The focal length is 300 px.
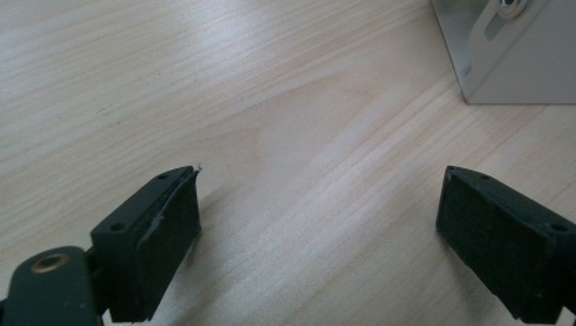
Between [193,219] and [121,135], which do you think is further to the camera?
[121,135]

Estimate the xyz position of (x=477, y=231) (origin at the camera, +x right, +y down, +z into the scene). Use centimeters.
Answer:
(4.9, 1.8, 7.6)

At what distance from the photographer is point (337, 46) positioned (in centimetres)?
15.8

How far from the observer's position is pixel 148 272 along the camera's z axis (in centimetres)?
6.6

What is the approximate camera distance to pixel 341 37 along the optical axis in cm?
16.2

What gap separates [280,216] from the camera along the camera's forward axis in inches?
4.54

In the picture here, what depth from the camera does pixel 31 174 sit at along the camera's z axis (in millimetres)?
123

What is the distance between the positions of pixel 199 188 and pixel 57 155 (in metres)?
0.066

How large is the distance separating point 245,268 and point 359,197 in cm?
5.2

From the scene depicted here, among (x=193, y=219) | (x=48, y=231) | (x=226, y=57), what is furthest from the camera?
(x=226, y=57)

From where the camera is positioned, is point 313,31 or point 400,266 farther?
point 313,31

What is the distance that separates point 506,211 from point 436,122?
7.7 centimetres

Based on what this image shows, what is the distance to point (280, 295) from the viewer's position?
10.2 cm

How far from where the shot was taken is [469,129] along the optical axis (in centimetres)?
13.4

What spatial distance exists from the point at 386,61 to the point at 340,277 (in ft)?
0.357

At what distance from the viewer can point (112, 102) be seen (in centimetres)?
14.0

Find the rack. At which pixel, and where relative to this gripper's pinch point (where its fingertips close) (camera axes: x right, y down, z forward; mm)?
(510, 55), offset (77, -50, 1)

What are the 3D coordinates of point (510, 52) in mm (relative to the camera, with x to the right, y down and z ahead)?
(86, -43, 113)
